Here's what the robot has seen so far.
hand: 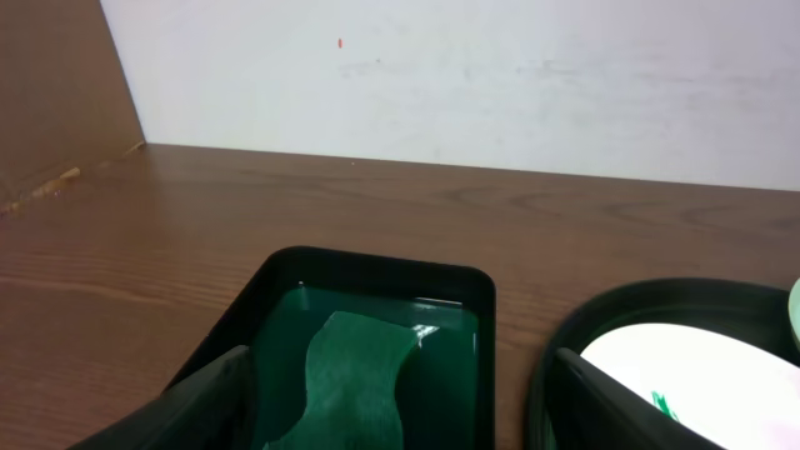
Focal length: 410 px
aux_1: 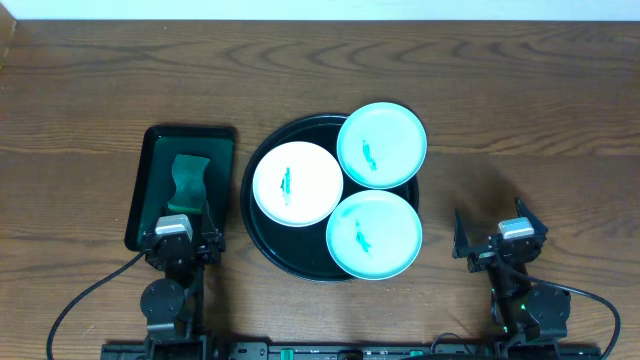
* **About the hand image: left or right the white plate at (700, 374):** right
